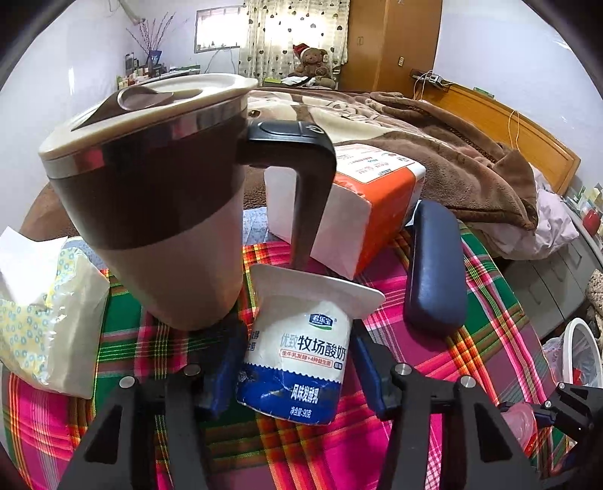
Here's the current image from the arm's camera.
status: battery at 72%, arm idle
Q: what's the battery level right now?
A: the battery is at 72%.
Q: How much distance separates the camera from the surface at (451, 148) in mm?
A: Looks like 487 mm.
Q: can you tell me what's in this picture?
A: a black gripper is around a small blue and white yogurt cup on a plaid cloth, with a big mug, an orange and white box and a dark blue case nearby and a bed behind them.
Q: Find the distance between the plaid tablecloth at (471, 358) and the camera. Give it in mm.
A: 131 mm, roughly.
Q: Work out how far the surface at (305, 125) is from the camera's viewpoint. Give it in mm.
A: Looks like 78 mm.
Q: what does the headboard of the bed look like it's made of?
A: it looks like it's made of wood.
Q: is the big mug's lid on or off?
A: the lid is on the mug.
